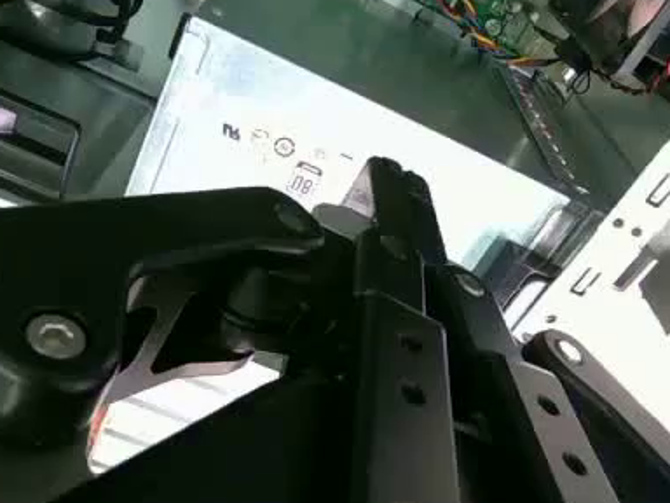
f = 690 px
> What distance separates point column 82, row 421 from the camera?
Approx. 7.4 centimetres
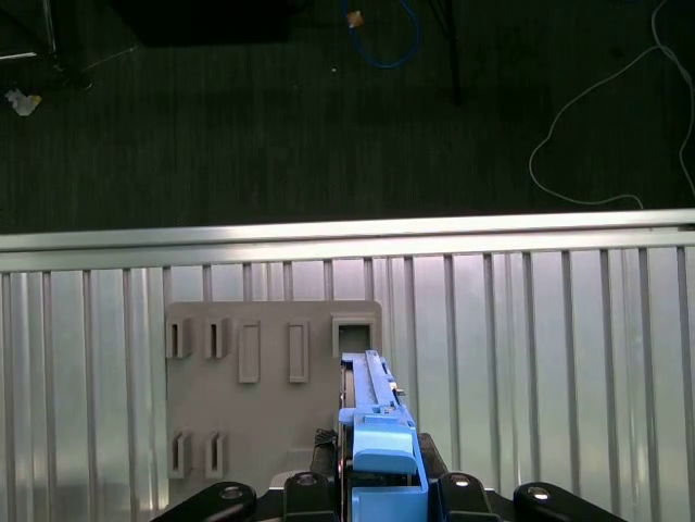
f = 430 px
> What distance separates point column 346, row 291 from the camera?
Approx. 42.5 centimetres
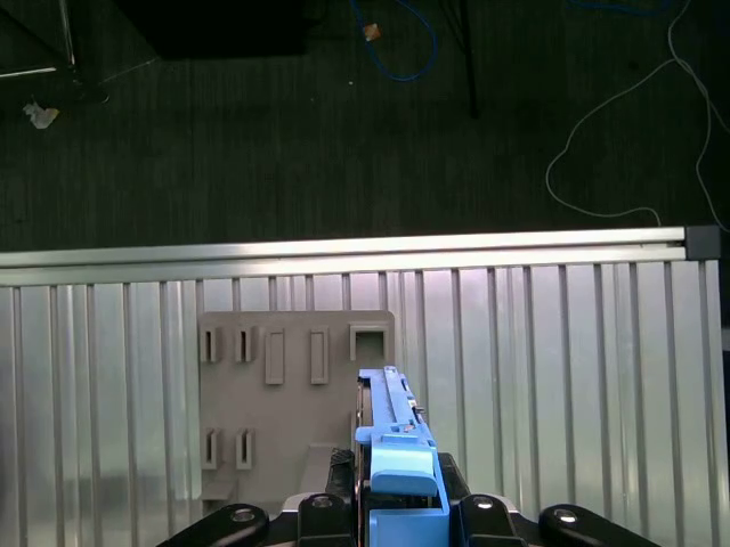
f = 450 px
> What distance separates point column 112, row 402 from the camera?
Approx. 48.4 centimetres
